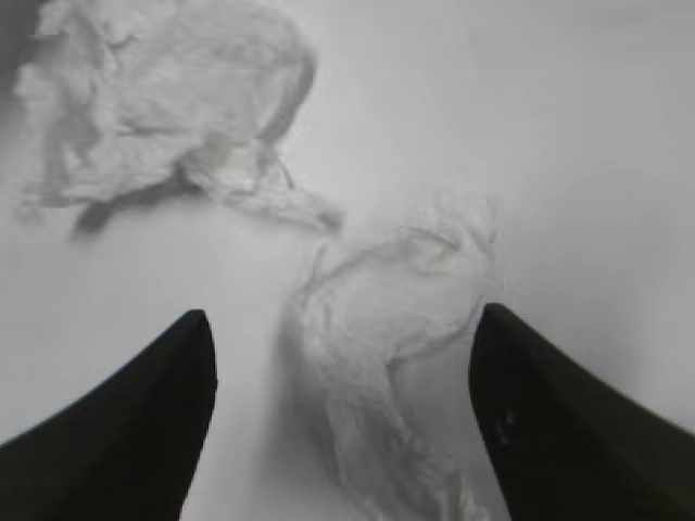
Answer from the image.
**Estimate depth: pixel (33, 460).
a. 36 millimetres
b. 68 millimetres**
b

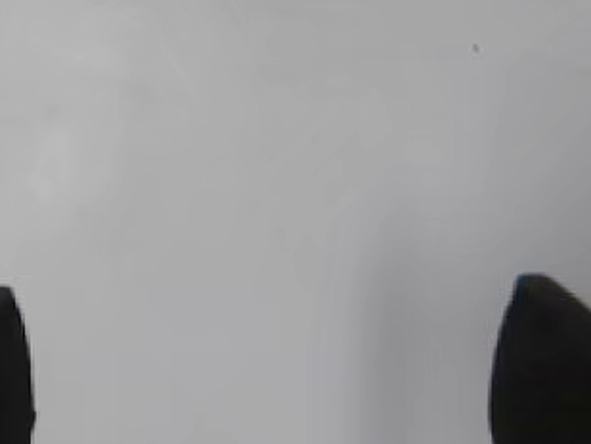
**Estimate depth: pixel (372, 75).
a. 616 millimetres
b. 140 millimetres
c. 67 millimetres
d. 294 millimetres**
d

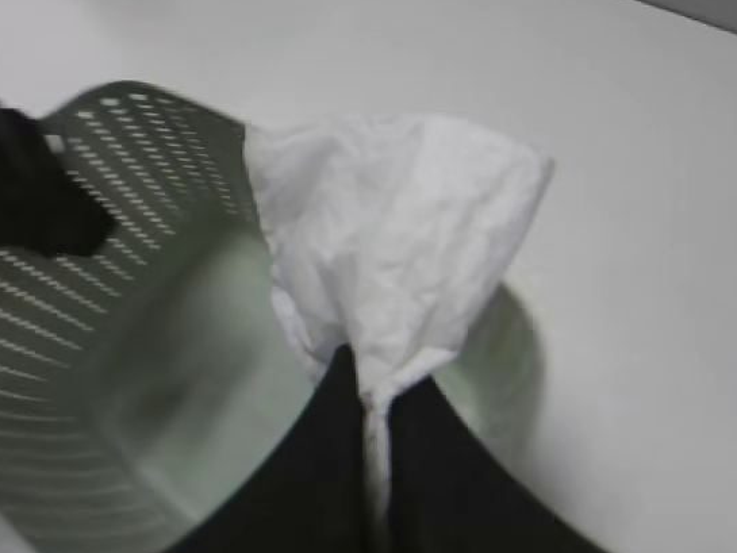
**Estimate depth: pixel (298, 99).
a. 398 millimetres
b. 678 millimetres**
a

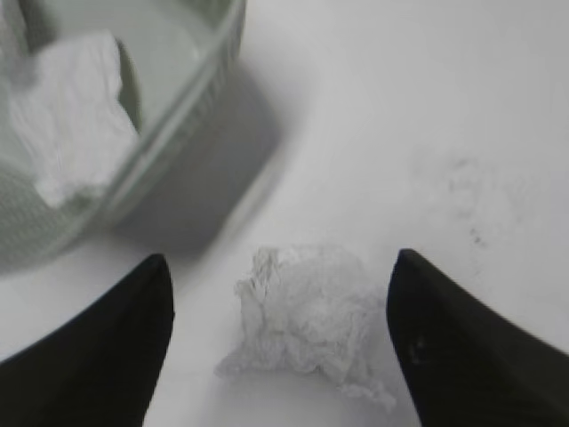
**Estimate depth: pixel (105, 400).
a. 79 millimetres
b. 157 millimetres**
a

